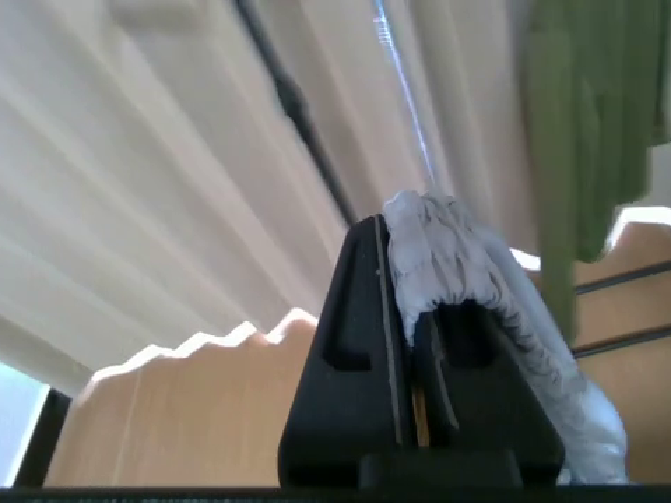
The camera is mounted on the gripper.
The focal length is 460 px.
**What depth would a depth sensor at the camera report for the spot at <264, 348> (cm)?**
144.5 cm.

**Depth comparison between the spot at <76, 312> and the spot at <0, 49>: which is farther?**
The spot at <76, 312>.

**Looking at this photo, is the spot at <35, 336> or the spot at <661, 207> farther from where the picture was taken?**
The spot at <35, 336>.

**Tell me how far into the scene the spot at <113, 256> sits, measured from the camera. I need it in cm.**
114.0 cm.

**Estimate, in the real 3D scene, the distance from the spot at <661, 207> to the spot at <670, 333>. I need it in cm.**
33.4 cm.

